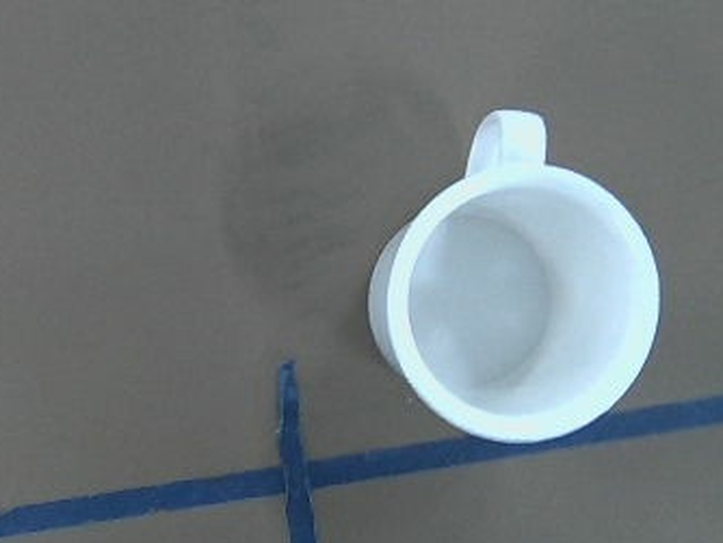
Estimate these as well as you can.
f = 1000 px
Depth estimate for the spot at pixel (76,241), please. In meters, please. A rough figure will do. The camera is separated from the spot at pixel (76,241) by 0.34 m.
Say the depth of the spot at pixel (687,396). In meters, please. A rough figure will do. Measured from the camera, the spot at pixel (687,396) is 0.37 m away.
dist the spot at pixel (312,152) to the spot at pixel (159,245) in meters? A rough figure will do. The direct distance between the spot at pixel (312,152) and the spot at pixel (159,245) works out to 0.06 m.
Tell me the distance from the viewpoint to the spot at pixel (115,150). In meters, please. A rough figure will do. The camera is separated from the spot at pixel (115,150) by 0.34 m.
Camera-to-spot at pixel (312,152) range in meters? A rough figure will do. The range from the camera to the spot at pixel (312,152) is 0.35 m.
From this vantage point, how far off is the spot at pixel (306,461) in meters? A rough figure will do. Along the camera's viewing axis, the spot at pixel (306,461) is 0.35 m out.
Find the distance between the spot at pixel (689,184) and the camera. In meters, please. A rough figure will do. The spot at pixel (689,184) is at a depth of 0.37 m.
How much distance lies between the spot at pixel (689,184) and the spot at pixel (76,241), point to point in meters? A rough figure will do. The distance from the spot at pixel (689,184) to the spot at pixel (76,241) is 0.22 m.
